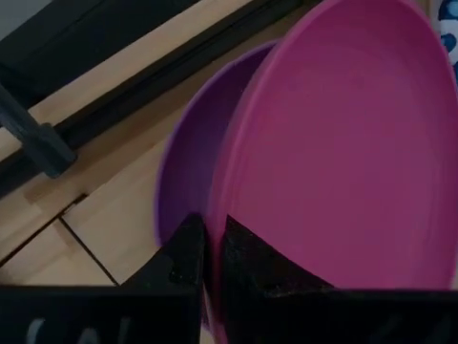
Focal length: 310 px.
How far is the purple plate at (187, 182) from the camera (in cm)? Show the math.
Actual span ≈ 10.8 cm
Edge pixels: (159, 244), (236, 59)
Apparent span = √((236 − 159)² + (244 − 59)²) = 200 px
Distance = focal length × actual span / apparent span = 310 × 10.8 / 200 = 16.7 cm
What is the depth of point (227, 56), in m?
0.223
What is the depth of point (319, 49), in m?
0.128
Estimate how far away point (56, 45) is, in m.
0.551
